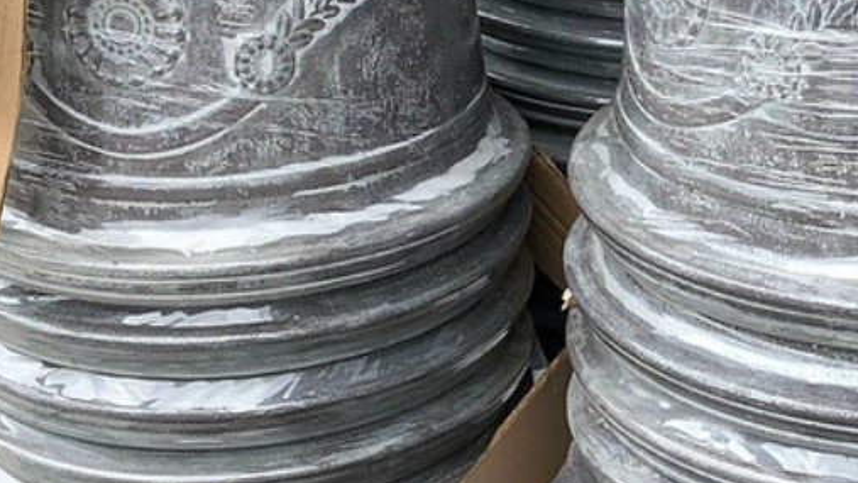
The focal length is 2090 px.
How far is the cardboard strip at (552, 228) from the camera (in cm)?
267.0
